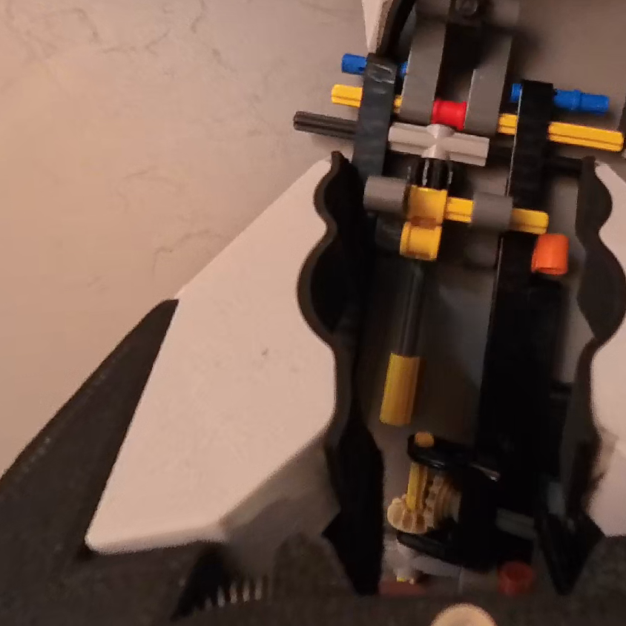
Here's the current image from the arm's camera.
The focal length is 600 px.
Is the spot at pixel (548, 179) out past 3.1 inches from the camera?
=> Yes
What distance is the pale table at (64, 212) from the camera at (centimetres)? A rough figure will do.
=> It's 17 centimetres away.
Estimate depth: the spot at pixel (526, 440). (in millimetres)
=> The spot at pixel (526, 440) sits about 136 millimetres away.
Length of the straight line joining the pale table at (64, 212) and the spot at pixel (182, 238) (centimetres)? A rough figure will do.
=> I get 3 centimetres.
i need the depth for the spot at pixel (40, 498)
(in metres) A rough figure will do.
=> It's 0.08 metres away.
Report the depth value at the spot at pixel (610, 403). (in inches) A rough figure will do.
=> I'd say 3 inches.
